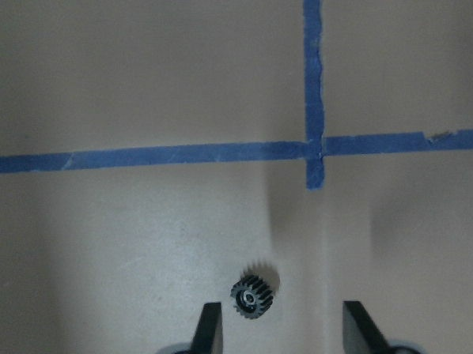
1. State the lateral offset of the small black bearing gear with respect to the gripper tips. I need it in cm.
left by 1.2 centimetres
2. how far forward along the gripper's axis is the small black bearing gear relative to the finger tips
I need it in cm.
4.1 centimetres
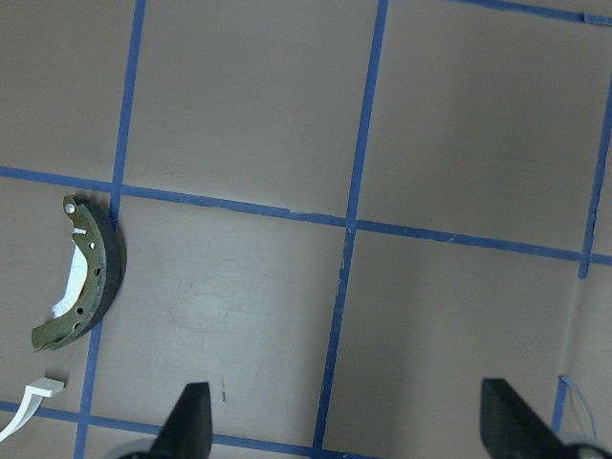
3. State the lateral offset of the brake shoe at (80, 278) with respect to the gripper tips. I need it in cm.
left by 24.0 centimetres
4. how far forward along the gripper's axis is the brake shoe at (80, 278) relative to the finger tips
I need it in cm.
27.6 centimetres
